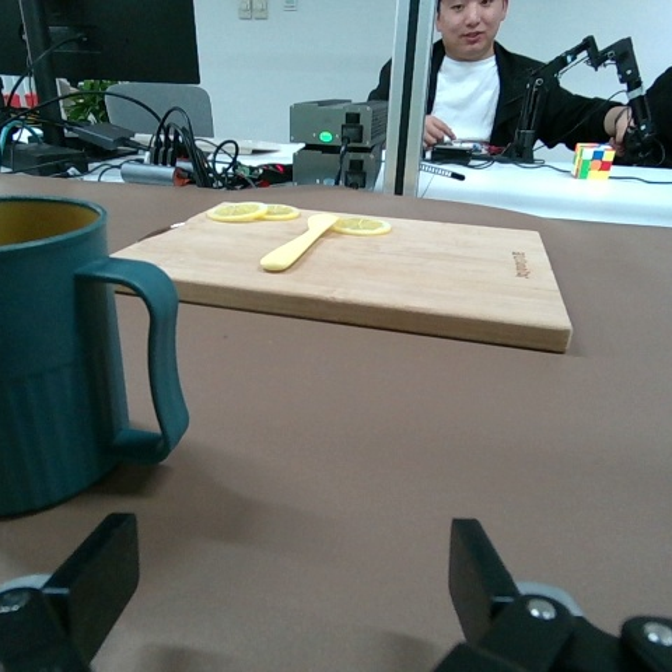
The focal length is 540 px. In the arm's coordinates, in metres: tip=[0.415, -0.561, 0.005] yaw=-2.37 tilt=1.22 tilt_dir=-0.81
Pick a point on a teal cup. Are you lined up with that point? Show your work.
Teal cup: at (3, 381)
Going straight down, the gripper lands at: (295, 580)
Offset right in the picture ≈ -0.092 m
Offset up in the picture ≈ 0.023 m
Picture right, in the arm's axes = (cos(yaw), sin(yaw)) = (cos(-2.37), sin(-2.37)) = (-0.717, -0.697)
Picture up, in the arm's axes = (-sin(yaw), cos(yaw)) = (0.697, -0.717)
Move = offset right · picture right + offset up · picture up = -0.092 · (-0.717, -0.697) + 0.023 · (0.697, -0.717) = (0.082, 0.048) m
Goal = tip + move = (0.415, -0.561) + (0.082, 0.048) = (0.497, -0.513) m
Distance to move = √(0.082² + 0.048²) = 0.095 m
Lined up (within 0.02 m)? 0.095 ≥ 0.02, so no
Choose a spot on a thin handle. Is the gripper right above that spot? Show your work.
Thin handle: at (136, 444)
Going straight down, the gripper lands at: (295, 580)
Offset right in the picture ≈ -0.062 m
Offset up in the picture ≈ 0.045 m
Picture right, in the arm's axes = (cos(yaw), sin(yaw)) = (cos(-2.37), sin(-2.37)) = (-0.717, -0.697)
Picture up, in the arm's axes = (-sin(yaw), cos(yaw)) = (0.697, -0.717)
Move = offset right · picture right + offset up · picture up = -0.062 · (-0.717, -0.697) + 0.045 · (0.697, -0.717) = (0.076, 0.011) m
Goal = tip + move = (0.415, -0.561) + (0.076, 0.011) = (0.491, -0.550) m
Distance to move = √(0.076² + 0.011²) = 0.077 m
Lined up (within 0.02 m)? 0.077 ≥ 0.02, so no
